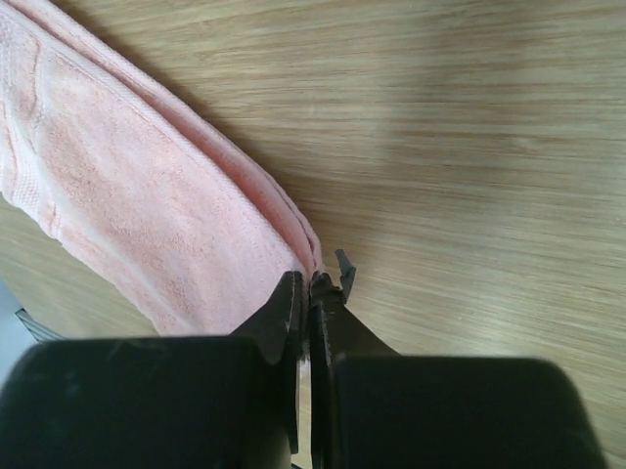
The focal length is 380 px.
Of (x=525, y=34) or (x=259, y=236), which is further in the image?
(x=259, y=236)

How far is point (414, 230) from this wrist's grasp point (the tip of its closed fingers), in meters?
0.051

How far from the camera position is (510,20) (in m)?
0.106

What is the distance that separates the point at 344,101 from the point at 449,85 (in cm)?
3.9

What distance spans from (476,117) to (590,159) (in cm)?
3.6

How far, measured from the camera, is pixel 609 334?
0.470 feet

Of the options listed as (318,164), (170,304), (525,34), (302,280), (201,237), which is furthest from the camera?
(170,304)

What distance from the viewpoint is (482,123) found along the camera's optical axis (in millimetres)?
125

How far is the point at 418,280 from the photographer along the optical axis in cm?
17.6

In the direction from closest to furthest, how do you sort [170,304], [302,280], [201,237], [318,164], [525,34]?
[525,34] → [302,280] → [318,164] → [201,237] → [170,304]

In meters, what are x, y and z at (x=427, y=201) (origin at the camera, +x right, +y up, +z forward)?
(0.045, 0.013, 0.151)

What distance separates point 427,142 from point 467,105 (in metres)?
0.018

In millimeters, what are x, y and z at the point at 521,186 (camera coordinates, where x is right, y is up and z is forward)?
(71, 16, 130)

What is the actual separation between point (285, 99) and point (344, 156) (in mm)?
34

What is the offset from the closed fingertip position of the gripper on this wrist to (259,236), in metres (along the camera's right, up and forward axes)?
(-0.023, 0.017, 0.033)

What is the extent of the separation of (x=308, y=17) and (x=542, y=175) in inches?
3.79

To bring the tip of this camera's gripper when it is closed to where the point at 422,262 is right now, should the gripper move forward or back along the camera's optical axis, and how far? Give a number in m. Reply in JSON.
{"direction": "forward", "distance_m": 0.020}

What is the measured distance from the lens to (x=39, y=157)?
23.9 cm

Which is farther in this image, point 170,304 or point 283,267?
point 170,304

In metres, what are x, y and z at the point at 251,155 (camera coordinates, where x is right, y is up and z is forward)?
(-0.030, 0.038, 0.185)

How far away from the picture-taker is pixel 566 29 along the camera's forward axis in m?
0.102

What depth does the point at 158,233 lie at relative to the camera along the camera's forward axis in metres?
0.226

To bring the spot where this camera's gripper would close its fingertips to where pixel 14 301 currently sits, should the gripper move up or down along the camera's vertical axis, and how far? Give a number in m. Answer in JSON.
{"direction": "down", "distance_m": 0.108}

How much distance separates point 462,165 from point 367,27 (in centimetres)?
5.7

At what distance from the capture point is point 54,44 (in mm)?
192

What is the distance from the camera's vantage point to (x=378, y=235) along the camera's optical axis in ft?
0.570

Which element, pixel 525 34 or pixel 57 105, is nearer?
pixel 525 34
